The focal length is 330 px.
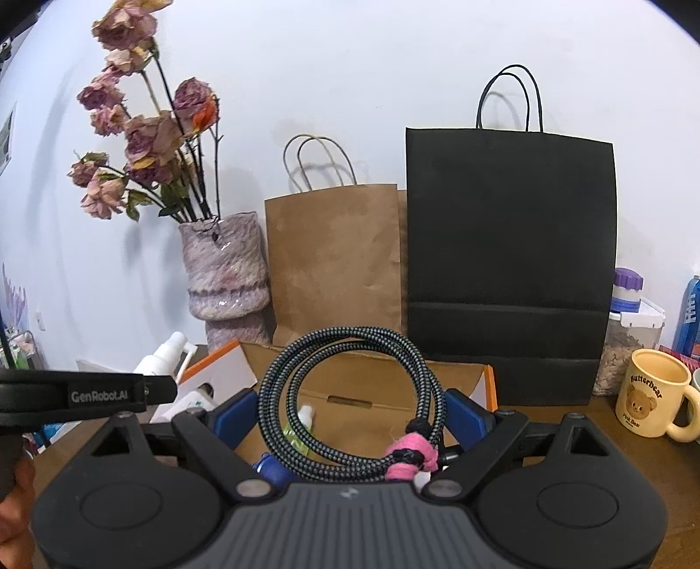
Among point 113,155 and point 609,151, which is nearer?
point 609,151

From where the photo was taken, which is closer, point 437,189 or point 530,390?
point 437,189

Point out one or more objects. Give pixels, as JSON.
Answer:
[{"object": "pink tie", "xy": [414, 443]}, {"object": "coiled braided cable", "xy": [350, 394]}, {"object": "small green-labelled bottle", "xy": [305, 419]}]

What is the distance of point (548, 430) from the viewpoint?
0.081 m

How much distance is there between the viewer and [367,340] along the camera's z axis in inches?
6.46

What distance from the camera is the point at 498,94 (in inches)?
13.87

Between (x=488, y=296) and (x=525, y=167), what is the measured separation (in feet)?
0.508

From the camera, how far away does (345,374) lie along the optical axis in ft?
1.308

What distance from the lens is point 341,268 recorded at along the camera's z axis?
436mm

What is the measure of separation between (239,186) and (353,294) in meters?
0.288

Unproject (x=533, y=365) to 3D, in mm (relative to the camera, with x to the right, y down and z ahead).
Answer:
(224, 61, 352)

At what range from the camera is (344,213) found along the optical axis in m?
0.420

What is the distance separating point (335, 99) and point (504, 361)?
444 millimetres

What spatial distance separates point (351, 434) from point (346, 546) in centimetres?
32.4

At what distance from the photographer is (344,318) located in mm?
449

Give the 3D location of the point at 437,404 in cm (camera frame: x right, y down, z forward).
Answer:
(3.7, 3.9, 13.6)

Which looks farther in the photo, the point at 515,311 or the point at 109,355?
the point at 109,355

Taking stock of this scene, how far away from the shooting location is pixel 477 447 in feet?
0.234
